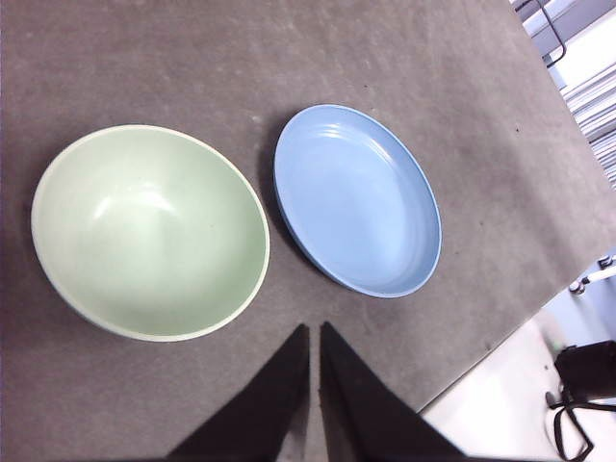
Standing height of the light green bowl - 0.052m.
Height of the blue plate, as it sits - 0.023m.
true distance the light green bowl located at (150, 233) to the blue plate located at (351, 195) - 0.203m.
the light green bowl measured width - 0.135m.
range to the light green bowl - 0.307m.
